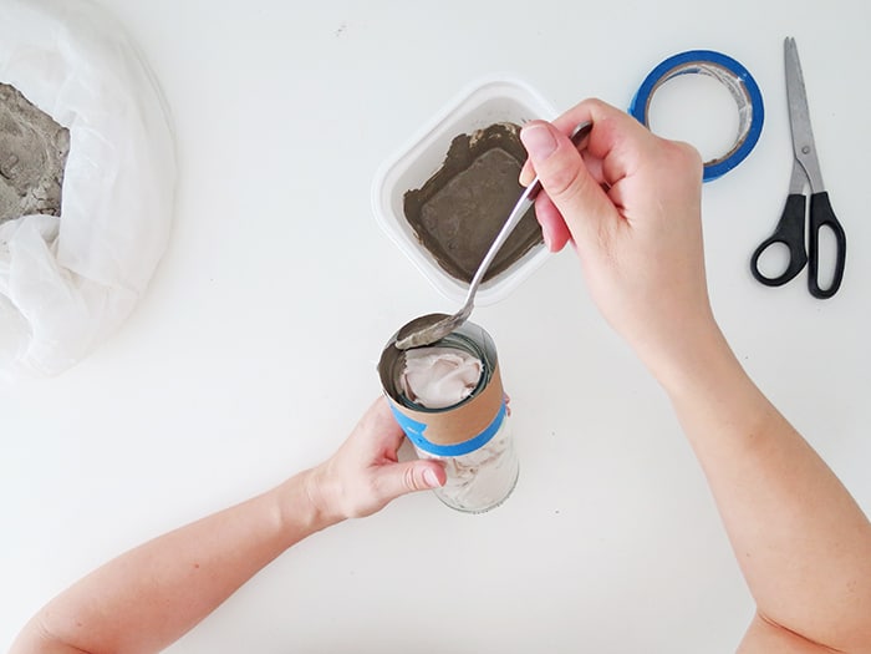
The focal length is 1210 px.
[INFO] closest between the metal spoon at (x=449, y=324) and the scissors at (x=798, y=198): The metal spoon
[INFO] the white plastic container at (x=432, y=160) physical width: 13.0 centimeters
[INFO] the scissors at (x=798, y=198) length: 19.8 centimeters
[INFO] the roll of blue tape at (x=728, y=80)_width: 9.3 centimeters
[INFO] length (the metal spoon at (x=449, y=324)): 19.1 centimeters
